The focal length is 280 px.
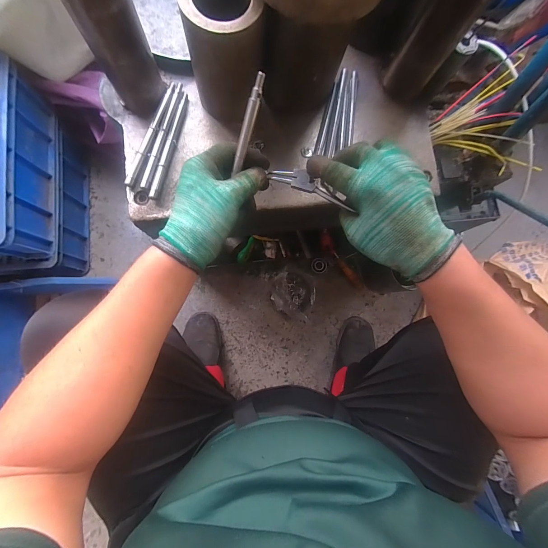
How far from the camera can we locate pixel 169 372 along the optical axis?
39.1 centimetres

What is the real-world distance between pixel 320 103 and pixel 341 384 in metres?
0.62

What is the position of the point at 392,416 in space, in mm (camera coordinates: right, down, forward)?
(183, 219, 424)

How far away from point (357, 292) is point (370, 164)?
0.61 m

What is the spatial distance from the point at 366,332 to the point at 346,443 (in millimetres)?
506

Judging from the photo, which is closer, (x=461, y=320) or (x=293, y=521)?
(x=293, y=521)

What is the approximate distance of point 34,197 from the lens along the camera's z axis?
0.60m

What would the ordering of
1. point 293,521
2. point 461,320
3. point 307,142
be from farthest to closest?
point 307,142
point 461,320
point 293,521

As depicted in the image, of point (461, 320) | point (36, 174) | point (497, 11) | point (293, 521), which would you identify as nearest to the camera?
point (293, 521)

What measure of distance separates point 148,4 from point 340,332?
0.80 metres

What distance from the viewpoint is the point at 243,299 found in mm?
809

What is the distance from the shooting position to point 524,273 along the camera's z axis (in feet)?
2.20

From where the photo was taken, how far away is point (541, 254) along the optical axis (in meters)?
0.73

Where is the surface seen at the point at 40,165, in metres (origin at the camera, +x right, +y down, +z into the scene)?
(-0.529, -0.246, 0.626)

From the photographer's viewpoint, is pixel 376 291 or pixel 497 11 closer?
pixel 497 11

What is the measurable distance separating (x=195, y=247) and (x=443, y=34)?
40.5cm

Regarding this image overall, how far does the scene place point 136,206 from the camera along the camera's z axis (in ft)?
1.23

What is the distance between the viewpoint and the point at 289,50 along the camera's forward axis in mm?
328

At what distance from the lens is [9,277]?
0.69m

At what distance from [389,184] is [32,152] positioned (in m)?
0.75

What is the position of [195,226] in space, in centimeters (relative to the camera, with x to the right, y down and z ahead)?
(-7.7, -4.6, 27.1)

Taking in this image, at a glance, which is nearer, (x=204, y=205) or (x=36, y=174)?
(x=204, y=205)

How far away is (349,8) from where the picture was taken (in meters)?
0.26
